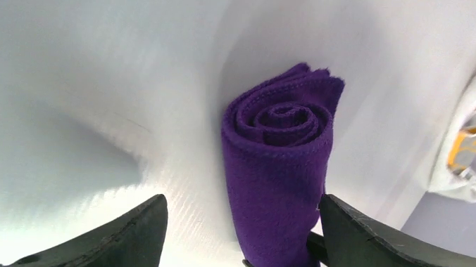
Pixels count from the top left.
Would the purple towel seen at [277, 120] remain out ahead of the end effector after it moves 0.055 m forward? Nope
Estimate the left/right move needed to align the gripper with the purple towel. Right 0.018 m
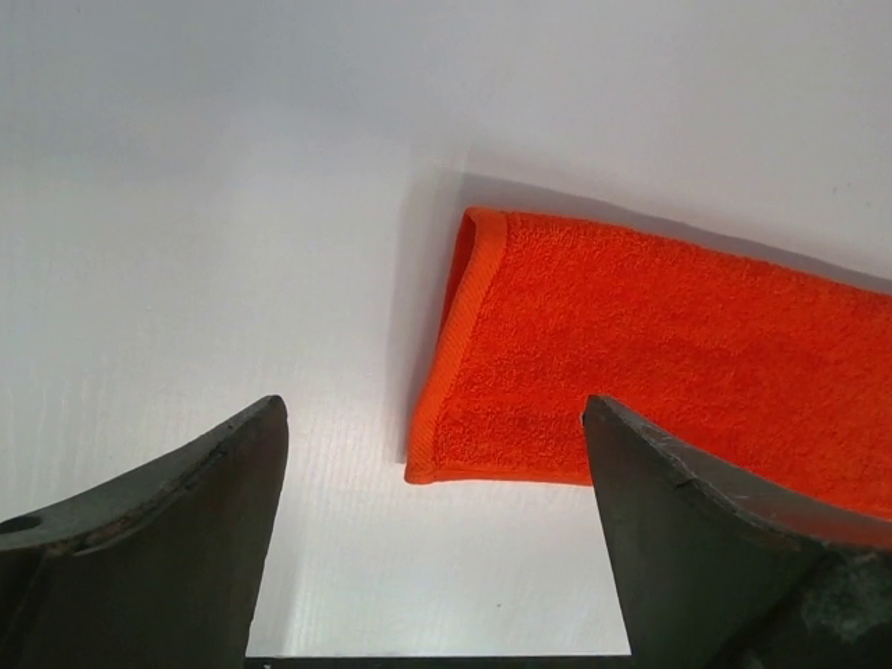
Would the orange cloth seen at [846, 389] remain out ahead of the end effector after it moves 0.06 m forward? Yep
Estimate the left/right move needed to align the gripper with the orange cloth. Right 0.205 m
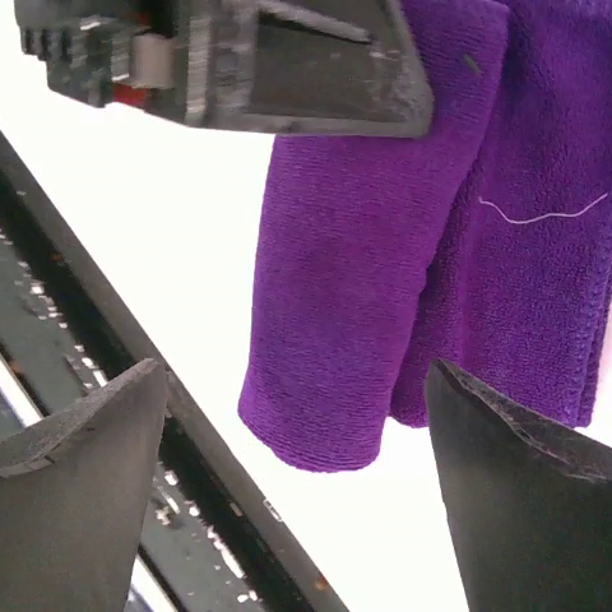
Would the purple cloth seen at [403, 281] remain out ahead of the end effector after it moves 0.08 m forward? Nope
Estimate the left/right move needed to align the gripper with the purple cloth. Right 0.034 m
